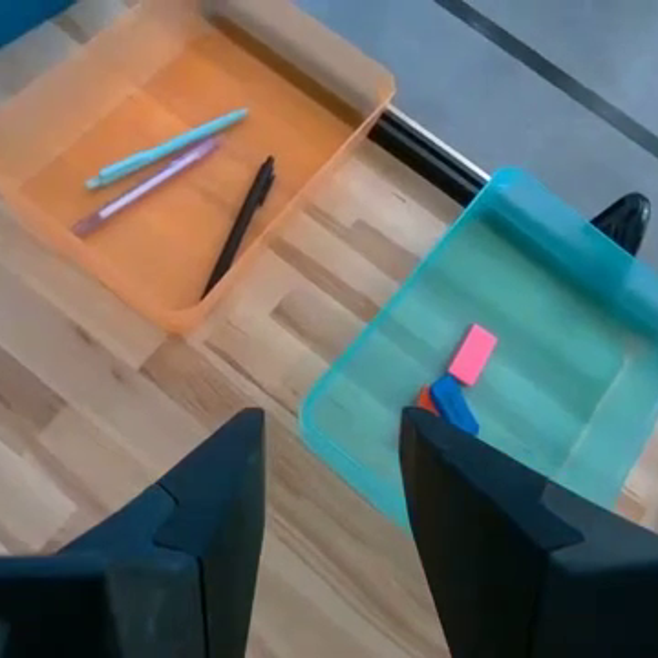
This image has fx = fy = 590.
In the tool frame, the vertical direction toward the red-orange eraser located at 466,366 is down.
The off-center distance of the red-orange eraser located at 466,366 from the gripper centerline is 12.2 centimeters right.
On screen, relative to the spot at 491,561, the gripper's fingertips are higher.
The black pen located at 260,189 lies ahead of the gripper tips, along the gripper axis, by 37.6 centimeters.
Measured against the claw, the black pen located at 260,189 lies left.
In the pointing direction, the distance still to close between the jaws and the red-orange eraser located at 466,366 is 30.6 centimeters.
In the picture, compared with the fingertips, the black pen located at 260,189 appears higher.
